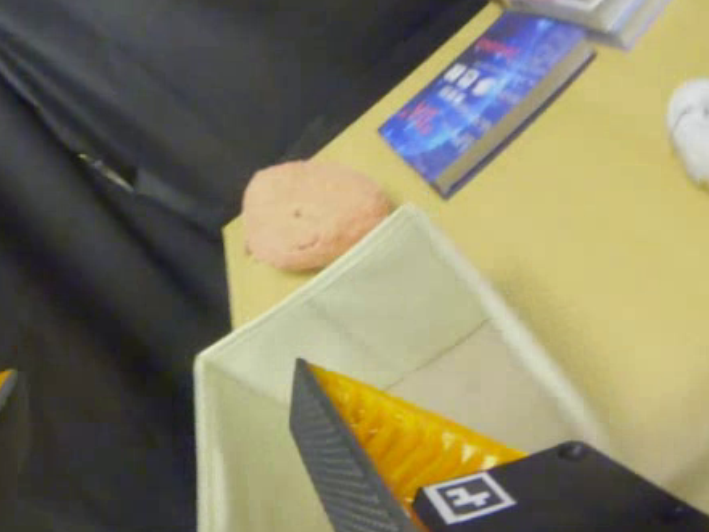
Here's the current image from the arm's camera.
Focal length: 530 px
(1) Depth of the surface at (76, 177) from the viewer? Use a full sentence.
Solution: Seen from the camera, the surface at (76, 177) lies at a depth of 77.5 centimetres.
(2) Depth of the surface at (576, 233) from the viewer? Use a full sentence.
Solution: Seen from the camera, the surface at (576, 233) lies at a depth of 44.9 centimetres.
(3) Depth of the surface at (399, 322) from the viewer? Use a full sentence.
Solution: Seen from the camera, the surface at (399, 322) lies at a depth of 40.3 centimetres.
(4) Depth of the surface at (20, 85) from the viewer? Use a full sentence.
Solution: Seen from the camera, the surface at (20, 85) lies at a depth of 70.9 centimetres.
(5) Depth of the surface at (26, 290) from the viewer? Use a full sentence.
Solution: Seen from the camera, the surface at (26, 290) lies at a depth of 65.0 centimetres.
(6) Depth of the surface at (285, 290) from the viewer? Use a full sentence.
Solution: Seen from the camera, the surface at (285, 290) lies at a depth of 63.1 centimetres.
